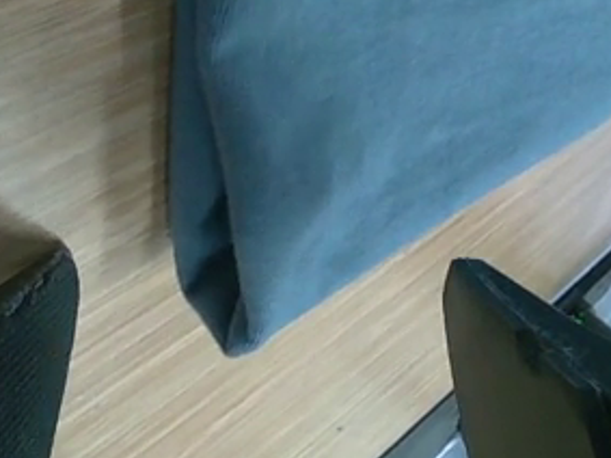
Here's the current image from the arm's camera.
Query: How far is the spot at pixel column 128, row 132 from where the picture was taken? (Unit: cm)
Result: 13.7 cm
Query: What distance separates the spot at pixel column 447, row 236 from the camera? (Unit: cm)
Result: 31.2 cm
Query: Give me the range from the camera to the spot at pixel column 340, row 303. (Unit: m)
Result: 0.270 m
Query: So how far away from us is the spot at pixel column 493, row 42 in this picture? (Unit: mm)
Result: 170 mm
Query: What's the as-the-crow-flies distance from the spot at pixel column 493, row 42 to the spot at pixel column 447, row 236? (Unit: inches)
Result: 5.8 in
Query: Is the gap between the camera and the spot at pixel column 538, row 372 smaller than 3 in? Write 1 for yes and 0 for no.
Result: 0
